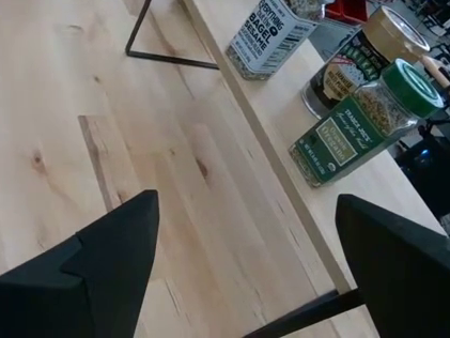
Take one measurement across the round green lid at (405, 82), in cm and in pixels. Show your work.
True span ~ 4.2 cm
Opposite edges: (389, 66), (434, 112)
Span in pixels = sqrt((434 - 389)**2 + (112 - 66)**2) = 64 px
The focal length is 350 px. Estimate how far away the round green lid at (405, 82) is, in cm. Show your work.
Depth = focal length * true span / span in pixels = 350 * 4.2 / 64 = 23.0 cm
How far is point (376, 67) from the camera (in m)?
0.311
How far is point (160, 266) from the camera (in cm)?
33.5
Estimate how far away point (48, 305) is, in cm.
4.8
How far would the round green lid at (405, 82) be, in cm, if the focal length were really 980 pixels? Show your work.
Depth = focal length * true span / span in pixels = 980 * 4.2 / 64 = 64.3 cm
